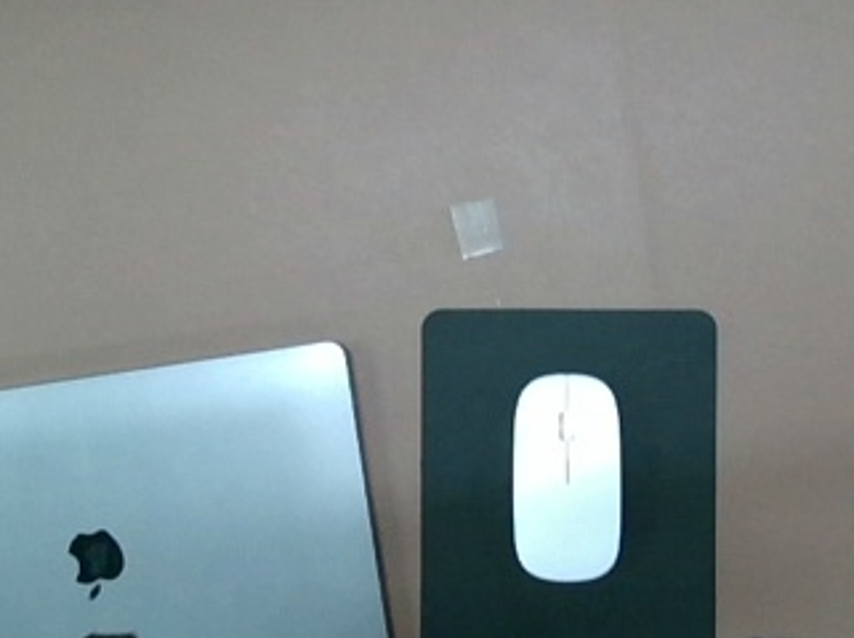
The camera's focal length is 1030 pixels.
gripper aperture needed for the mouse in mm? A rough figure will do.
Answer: 59 mm
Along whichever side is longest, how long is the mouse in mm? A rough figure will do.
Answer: 114 mm
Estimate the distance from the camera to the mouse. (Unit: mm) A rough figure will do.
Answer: 572 mm
